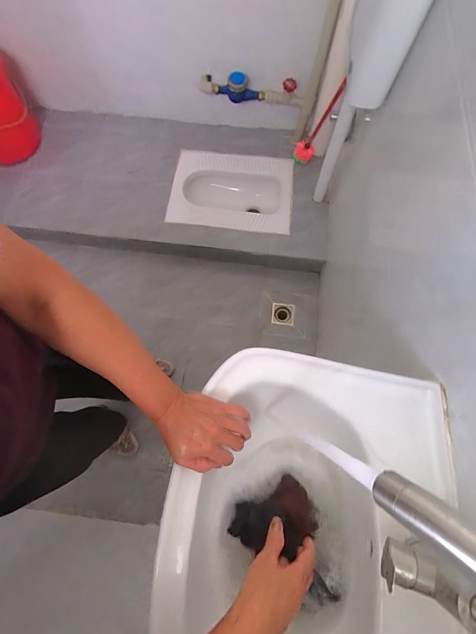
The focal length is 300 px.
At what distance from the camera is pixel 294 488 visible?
19.57 inches

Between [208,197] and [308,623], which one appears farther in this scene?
[208,197]

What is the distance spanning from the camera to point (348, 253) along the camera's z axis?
4.548 ft

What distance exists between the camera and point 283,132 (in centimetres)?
160.7

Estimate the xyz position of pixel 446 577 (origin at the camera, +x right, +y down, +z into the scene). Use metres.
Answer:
(0.219, 0.273, 0.313)

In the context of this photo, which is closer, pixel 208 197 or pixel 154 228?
pixel 154 228

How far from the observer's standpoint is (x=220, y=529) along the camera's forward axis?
454 mm

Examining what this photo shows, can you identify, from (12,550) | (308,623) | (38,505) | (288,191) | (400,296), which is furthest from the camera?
(288,191)

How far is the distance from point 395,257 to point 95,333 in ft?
4.449

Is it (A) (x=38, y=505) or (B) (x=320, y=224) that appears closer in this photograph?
(A) (x=38, y=505)

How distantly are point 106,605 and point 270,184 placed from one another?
1615 millimetres

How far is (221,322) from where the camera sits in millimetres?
1371

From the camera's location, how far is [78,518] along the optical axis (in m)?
1.079

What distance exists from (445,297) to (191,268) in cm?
112.6

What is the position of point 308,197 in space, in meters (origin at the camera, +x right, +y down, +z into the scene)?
(0.339, -0.575, 1.431)

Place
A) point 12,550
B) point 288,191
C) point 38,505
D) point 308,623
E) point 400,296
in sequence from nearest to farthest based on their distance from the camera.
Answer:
1. point 308,623
2. point 12,550
3. point 38,505
4. point 400,296
5. point 288,191

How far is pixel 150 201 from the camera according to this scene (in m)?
1.518

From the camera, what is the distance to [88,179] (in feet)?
5.272

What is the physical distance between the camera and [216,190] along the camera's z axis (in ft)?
5.209

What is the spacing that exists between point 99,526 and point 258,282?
1.132 m

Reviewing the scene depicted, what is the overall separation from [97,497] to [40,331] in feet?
3.562

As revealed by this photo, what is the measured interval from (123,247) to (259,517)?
4.355 feet

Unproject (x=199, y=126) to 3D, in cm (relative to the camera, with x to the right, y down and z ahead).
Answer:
(-21.7, -106.7, 166.9)
